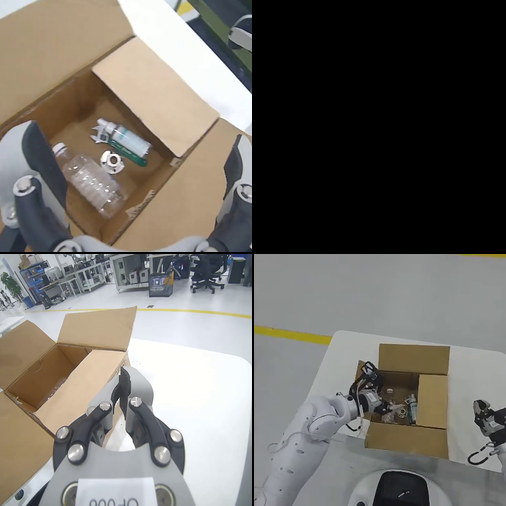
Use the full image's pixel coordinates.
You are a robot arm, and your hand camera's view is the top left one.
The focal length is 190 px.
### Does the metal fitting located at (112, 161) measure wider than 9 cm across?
no

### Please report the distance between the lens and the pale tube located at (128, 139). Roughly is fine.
44 cm

